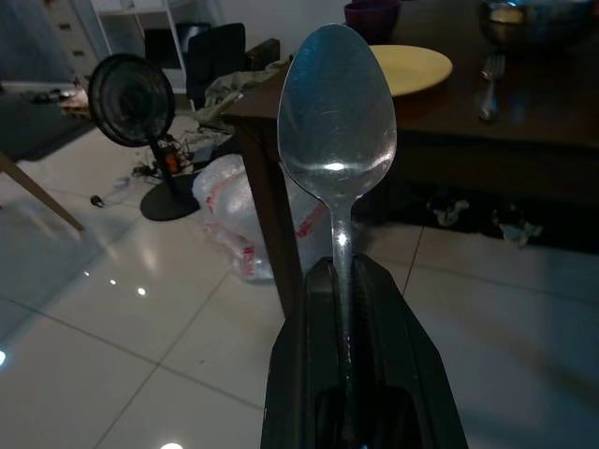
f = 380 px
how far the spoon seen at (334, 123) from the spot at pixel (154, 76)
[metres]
1.344 m.

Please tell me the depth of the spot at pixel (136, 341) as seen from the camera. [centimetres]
107.6 cm.

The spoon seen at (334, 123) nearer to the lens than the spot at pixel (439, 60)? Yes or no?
Yes.

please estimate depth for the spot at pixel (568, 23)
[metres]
0.457 m.

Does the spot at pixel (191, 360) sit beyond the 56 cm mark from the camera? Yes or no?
Yes.

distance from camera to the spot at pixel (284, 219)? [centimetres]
62.4 cm.

